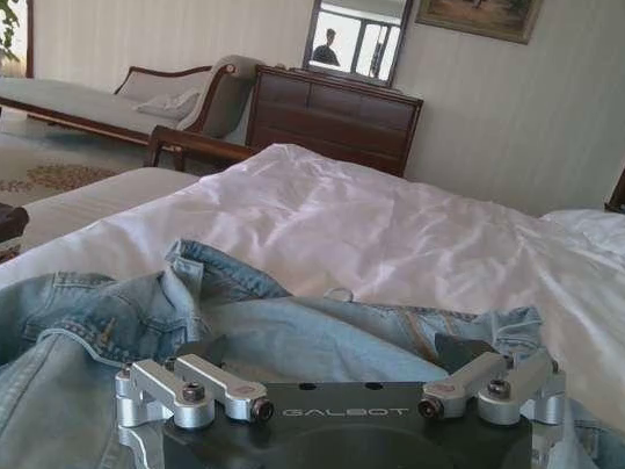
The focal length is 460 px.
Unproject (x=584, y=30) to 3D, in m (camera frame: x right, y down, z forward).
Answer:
(1.863, -1.392, 3.129)

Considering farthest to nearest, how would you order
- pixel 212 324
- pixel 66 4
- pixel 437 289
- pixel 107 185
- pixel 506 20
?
pixel 66 4 > pixel 506 20 > pixel 107 185 > pixel 437 289 > pixel 212 324

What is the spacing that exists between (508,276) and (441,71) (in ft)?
9.204

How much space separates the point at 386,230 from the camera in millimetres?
1027

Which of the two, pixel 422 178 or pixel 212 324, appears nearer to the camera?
pixel 212 324

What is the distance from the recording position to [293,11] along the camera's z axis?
339.8 centimetres

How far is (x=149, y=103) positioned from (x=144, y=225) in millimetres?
2700

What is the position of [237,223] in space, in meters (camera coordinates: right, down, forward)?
(-0.139, -0.020, 0.847)

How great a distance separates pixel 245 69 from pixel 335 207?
224.2 centimetres

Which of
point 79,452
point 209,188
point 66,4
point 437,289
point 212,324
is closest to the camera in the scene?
point 79,452

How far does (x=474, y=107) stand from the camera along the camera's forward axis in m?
3.396

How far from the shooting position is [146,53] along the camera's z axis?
3676mm

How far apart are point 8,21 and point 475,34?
4.680m

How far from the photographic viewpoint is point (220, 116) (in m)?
3.200

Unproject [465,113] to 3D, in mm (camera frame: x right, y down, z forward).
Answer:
(1142, -905, 3420)

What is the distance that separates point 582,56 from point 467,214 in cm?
252.4

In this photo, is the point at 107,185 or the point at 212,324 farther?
the point at 107,185

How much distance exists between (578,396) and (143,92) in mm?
3704

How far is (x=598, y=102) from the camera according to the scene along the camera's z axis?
10.639 ft

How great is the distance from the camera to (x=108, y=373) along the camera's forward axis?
1.277 feet

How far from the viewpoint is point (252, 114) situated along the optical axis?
3.220 metres

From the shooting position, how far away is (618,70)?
3.164 m

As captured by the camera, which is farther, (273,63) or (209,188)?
(273,63)
